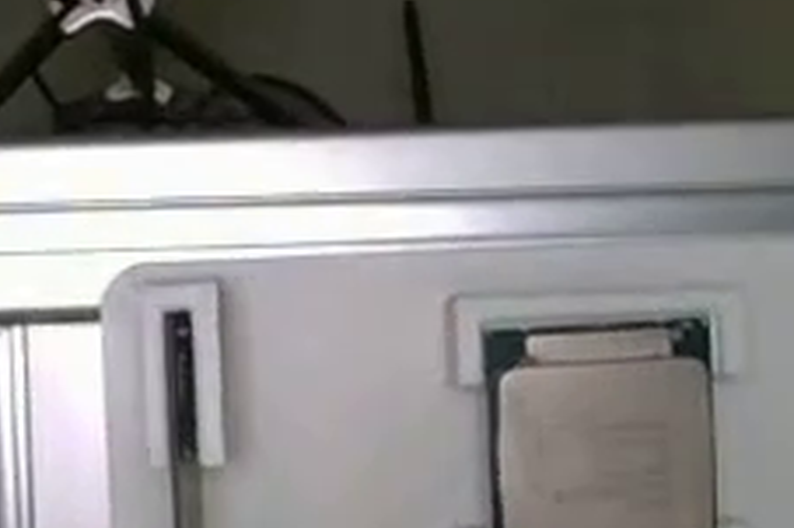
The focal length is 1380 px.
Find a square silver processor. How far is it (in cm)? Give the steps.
Pixel: (603, 417)
Edges: (497, 459), (710, 452)
Apparent size = √((710 - 497)² + (459 - 452)²) = 213 px
Actual size ≈ 4.2 cm
Distance from the camera = focal length × actual size / apparent size = 1380 × 4.2 / 213 = 27.2 cm
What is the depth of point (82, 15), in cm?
74.0
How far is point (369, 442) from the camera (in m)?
0.28
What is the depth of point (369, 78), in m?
1.10
